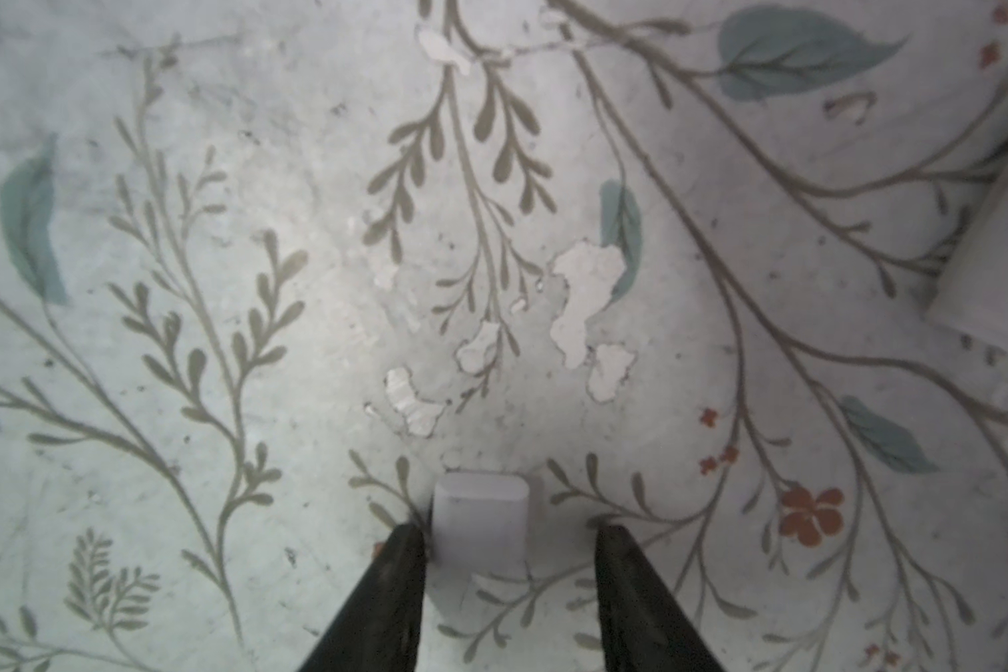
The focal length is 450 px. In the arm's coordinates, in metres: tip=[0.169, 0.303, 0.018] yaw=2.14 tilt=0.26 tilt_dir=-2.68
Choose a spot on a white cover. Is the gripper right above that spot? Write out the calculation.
White cover: pixel (482, 519)
Where the gripper would land: (512, 554)
Error right in the image: about -0.006 m
Error up in the image: about 0.009 m
Image right, in the arm's axes = (cos(yaw), sin(yaw)) = (cos(2.14), sin(2.14)) = (-0.539, 0.842)
Image up, in the arm's axes = (-sin(yaw), cos(yaw)) = (-0.842, -0.539)
Move = error right * image right + error up * image up = -0.006 * (-0.539, 0.842) + 0.009 * (-0.842, -0.539) = (-0.004, -0.010) m
New position = tip + move = (0.169, 0.303) + (-0.004, -0.010) = (0.165, 0.293) m
Distance to move = sqrt((-0.004)^2 + (-0.010)^2) = 0.011 m
Lined up (within 0.02 m)? 0.011 < 0.02, so yes
